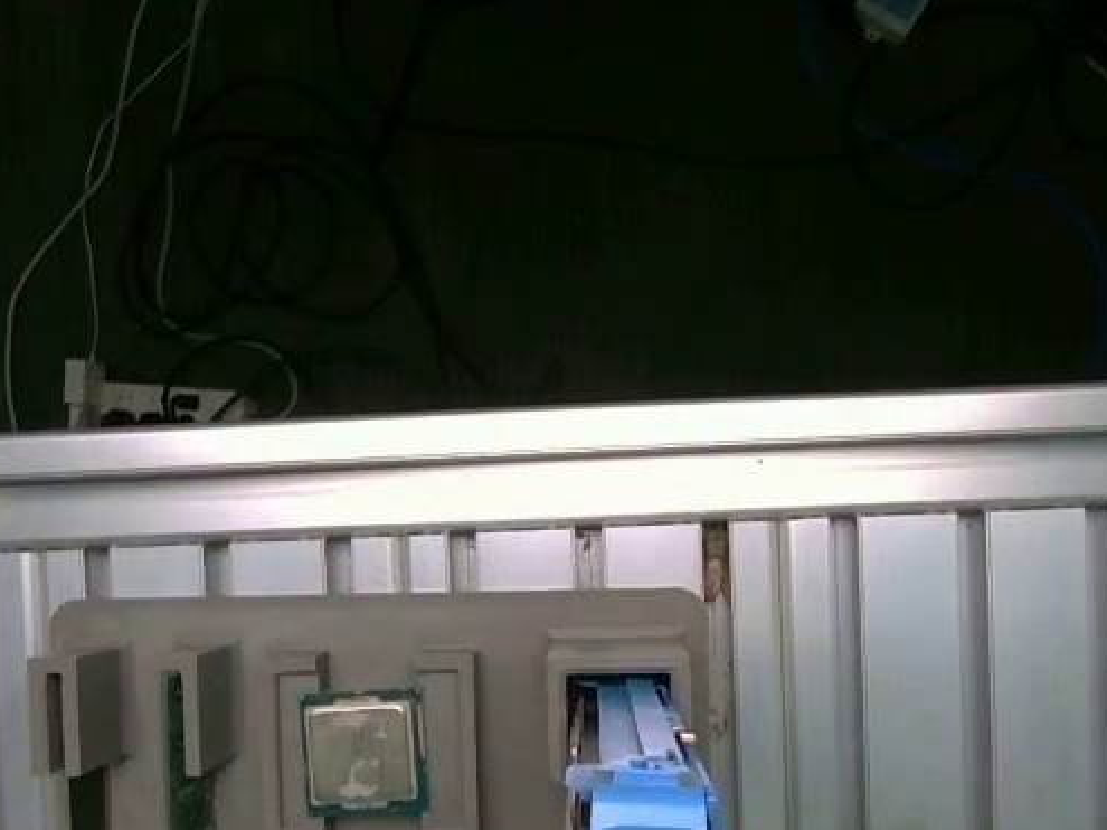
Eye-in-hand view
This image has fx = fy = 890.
**Question:** I'm about to grab the processor chip at (363, 737). How wide is it, in cm?
**Answer:** 3.4 centimeters

